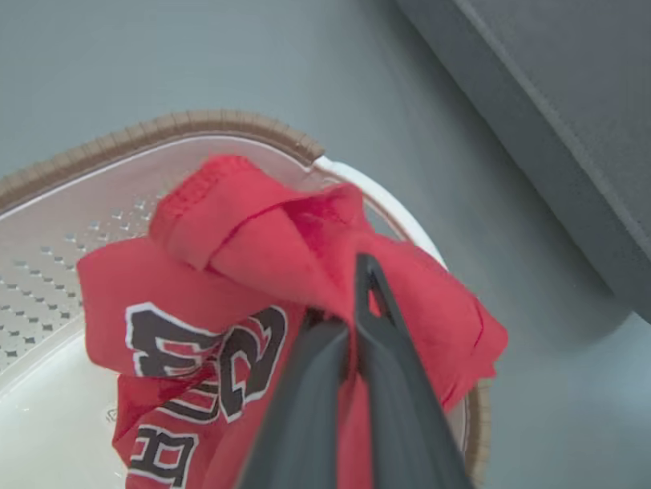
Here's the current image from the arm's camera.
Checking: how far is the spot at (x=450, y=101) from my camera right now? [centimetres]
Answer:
about 44.2 centimetres
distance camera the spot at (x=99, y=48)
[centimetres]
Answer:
about 36.2 centimetres
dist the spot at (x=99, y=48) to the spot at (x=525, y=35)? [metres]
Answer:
about 0.361 metres
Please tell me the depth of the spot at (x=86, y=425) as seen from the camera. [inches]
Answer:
about 10.7 inches
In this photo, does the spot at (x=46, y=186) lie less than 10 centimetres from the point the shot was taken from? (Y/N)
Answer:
N
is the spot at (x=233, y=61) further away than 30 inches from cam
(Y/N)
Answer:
N
